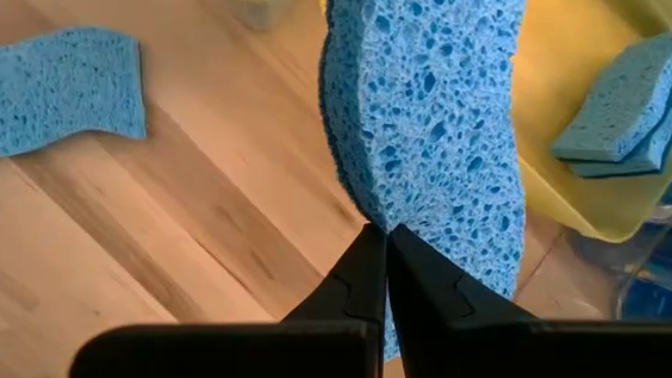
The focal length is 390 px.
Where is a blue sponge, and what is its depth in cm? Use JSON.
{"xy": [53, 87], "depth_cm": 22.9}
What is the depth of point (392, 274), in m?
0.089
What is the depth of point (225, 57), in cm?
25.8
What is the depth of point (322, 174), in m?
0.270
